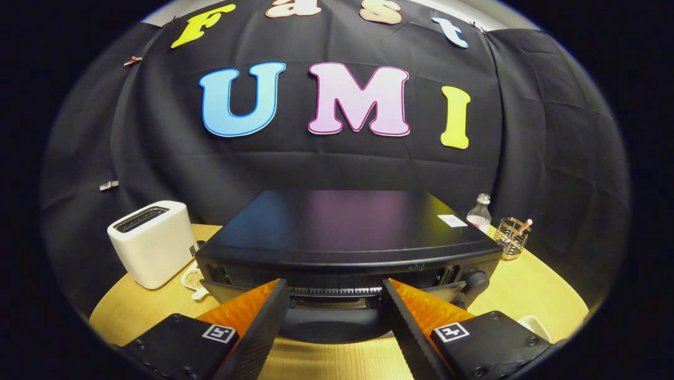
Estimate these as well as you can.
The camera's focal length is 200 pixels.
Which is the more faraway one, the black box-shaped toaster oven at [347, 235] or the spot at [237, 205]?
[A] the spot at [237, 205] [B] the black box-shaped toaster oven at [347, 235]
A
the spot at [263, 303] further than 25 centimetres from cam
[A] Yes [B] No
B
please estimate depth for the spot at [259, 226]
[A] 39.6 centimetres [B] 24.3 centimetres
B
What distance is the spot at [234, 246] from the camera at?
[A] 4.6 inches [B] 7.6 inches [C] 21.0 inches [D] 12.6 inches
B
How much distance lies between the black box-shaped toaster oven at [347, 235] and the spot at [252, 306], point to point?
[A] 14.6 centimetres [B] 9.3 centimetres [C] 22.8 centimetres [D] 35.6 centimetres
A
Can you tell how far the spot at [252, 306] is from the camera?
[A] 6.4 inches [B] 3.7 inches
B
